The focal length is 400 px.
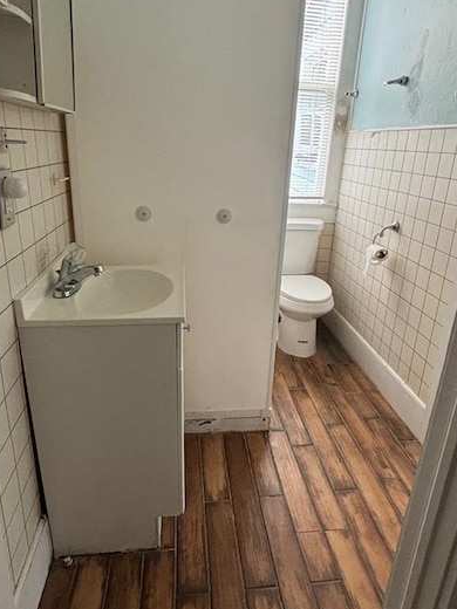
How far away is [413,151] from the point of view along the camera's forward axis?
77.9 inches

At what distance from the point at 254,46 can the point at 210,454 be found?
172cm

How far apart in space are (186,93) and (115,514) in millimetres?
1521

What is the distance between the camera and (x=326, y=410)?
86.3 inches

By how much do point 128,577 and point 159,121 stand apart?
1.60 m

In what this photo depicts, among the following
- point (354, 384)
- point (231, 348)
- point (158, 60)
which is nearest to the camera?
point (158, 60)

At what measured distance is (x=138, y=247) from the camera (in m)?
1.67

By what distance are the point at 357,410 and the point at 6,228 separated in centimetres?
190

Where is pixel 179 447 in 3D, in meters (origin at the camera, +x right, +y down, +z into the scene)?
(-0.16, 0.46, 1.32)

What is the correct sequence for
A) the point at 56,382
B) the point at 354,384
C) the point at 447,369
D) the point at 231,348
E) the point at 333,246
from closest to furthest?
the point at 447,369
the point at 56,382
the point at 231,348
the point at 354,384
the point at 333,246

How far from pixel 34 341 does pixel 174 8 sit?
4.02 feet

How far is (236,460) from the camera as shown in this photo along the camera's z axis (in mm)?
1849

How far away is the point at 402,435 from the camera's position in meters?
2.02

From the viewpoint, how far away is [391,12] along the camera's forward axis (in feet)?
7.05

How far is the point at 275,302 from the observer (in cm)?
181

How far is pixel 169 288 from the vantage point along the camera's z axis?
1486 millimetres

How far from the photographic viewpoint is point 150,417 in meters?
1.26

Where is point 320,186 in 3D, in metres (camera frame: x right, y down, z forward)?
(0.68, -0.88, 2.88)

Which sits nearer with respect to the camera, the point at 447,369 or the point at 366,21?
the point at 447,369

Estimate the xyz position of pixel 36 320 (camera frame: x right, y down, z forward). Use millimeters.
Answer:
(-532, 38, 1111)

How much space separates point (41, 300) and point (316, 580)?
1.27 metres

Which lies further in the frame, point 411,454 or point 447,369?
point 411,454

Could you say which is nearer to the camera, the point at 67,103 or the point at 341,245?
the point at 67,103
